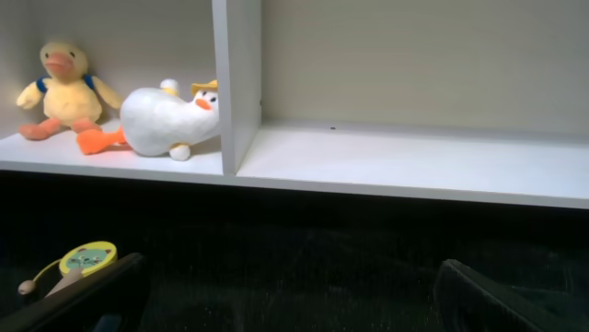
Between the spot at pixel (x=294, y=273) and the spot at pixel (x=144, y=104), how far is it?
(A) 235 mm
(B) 462 mm
(A)
distance camera the spot at pixel (x=294, y=273)
(A) 312 mm
(B) 159 mm
(A)
How far is the spot at pixel (x=439, y=112) to the spot at pixel (x=432, y=257)?
(A) 210 mm
(B) 100 mm
(C) 48 mm
(A)
Quick one: the spot at pixel (x=439, y=112) or the spot at pixel (x=158, y=229), which is farther out from the camera?
(A) the spot at pixel (x=158, y=229)
(B) the spot at pixel (x=439, y=112)
(B)
Which has the larger distance to the camera, the spot at pixel (x=238, y=202) or the spot at pixel (x=432, y=257)?
(A) the spot at pixel (x=432, y=257)
(B) the spot at pixel (x=238, y=202)
(B)
What is the distance between the camera and the spot at pixel (x=525, y=256)?
(A) 149 mm
(B) 336 mm
(C) 224 mm
(B)
Judging from the image, how far is the spot at pixel (x=158, y=229) from the spot at pixel (x=238, y=202)?
(A) 106 mm
(B) 206 mm
(A)
What's the camera's distance to the spot at pixel (x=144, y=104)?
(A) 313 mm
(B) 45 mm
(C) 164 mm
(D) 86 mm
(A)
